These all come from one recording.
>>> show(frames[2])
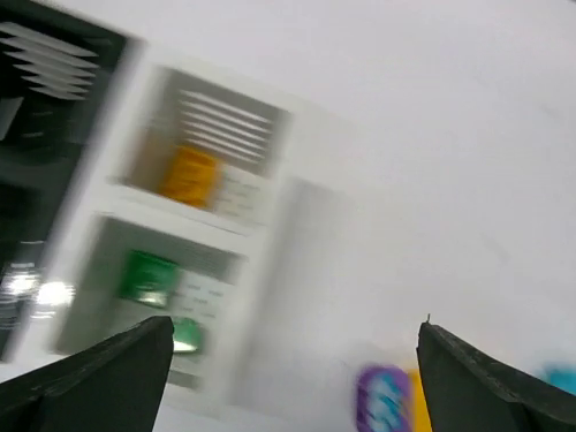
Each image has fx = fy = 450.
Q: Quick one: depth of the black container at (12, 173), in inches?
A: 8.9
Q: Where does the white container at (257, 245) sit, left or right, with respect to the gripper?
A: left
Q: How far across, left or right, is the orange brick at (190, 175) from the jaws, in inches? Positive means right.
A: -3.3
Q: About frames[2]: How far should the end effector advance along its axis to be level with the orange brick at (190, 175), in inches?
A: 7.5
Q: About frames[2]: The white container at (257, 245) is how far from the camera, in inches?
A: 9.7
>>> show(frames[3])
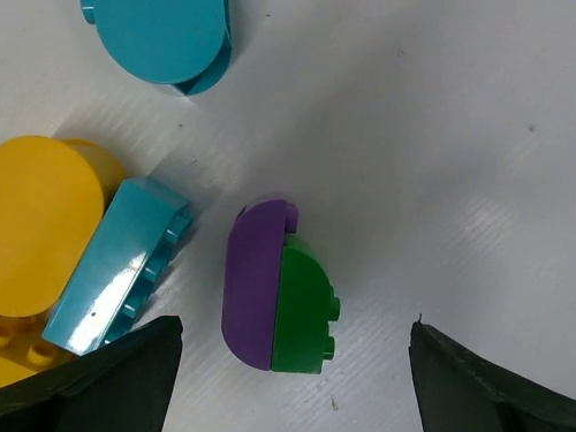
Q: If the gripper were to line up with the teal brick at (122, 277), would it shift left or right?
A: left
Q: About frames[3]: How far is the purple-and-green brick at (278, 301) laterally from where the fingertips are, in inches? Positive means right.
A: -0.2
